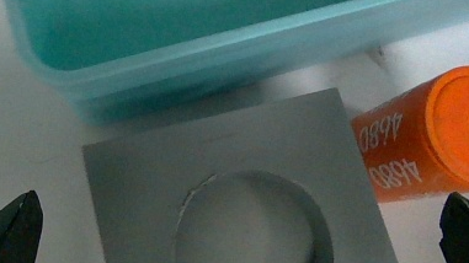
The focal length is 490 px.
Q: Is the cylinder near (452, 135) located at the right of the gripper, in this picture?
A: Yes.
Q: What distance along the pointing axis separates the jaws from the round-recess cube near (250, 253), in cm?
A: About 3 cm, forward only.
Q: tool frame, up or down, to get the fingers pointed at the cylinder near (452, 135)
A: In the end effector's frame, pointing straight at the cylinder near (452, 135) requires the gripper to move down.
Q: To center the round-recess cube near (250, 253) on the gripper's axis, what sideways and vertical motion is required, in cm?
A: It's 1 cm to the right and 5 cm down.
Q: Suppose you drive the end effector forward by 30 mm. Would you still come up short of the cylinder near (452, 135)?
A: Yes.
